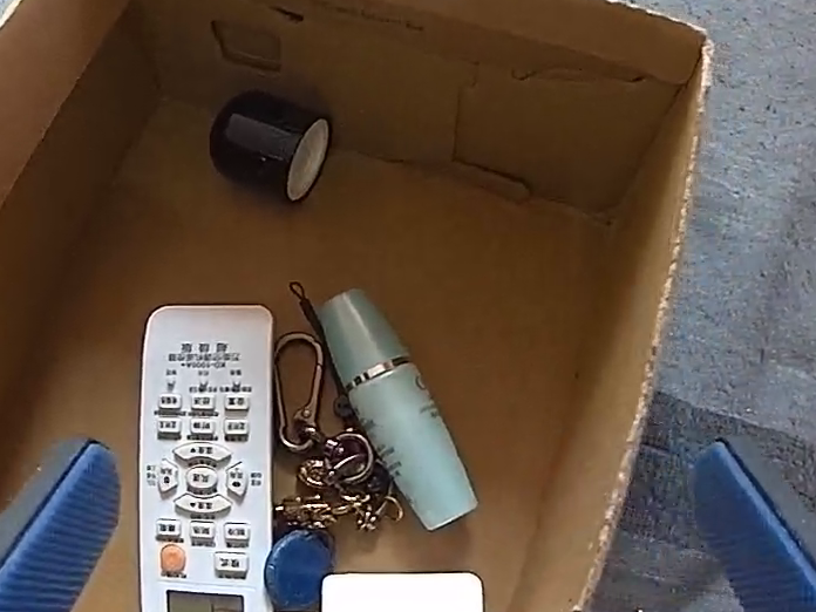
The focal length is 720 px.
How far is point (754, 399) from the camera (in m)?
0.257
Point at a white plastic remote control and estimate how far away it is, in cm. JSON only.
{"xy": [209, 490], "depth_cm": 22.3}
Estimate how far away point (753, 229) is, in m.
0.285
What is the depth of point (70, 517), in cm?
9.1
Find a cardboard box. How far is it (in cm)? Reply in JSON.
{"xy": [650, 311], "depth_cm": 17.1}
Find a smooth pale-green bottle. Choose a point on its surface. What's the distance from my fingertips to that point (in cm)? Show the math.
Where the fingertips would meet: pixel (417, 435), depth: about 12.9 cm
Smooth pale-green bottle: pixel (402, 408), depth: about 23.3 cm
Ahead = object depth - fingertip depth = 23.3 - 12.9 = 10.4 cm
Right of the fingertips: about -0.4 cm
Down from the fingertips: about 2.0 cm
Total distance = sqrt(ahead^2 + right^2 + down^2) = sqrt(10.4^2 + (-0.4)^2 + 2.0^2) = 10.6 cm
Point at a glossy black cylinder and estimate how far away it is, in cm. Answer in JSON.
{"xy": [267, 144], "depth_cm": 26.7}
